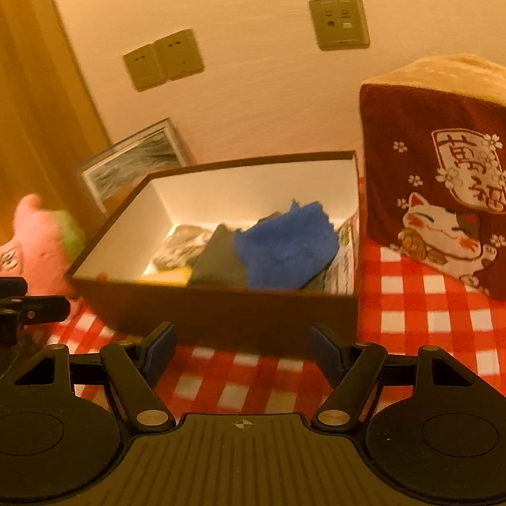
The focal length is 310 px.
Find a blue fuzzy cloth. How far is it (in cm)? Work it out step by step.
Pixel: (283, 251)
Edge pixels: (246, 271), (332, 226)
Size in the image = √((332 - 246)² + (271 - 226)²) = 97 px
Physical size ≈ 11.4 cm
Distance from the camera = focal length × physical size / size in the image = 310 × 11.4 / 97 = 36.4 cm
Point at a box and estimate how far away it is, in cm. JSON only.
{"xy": [230, 191], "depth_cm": 48.1}
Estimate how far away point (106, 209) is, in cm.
54.9
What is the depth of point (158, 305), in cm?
30.6
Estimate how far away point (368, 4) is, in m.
0.325
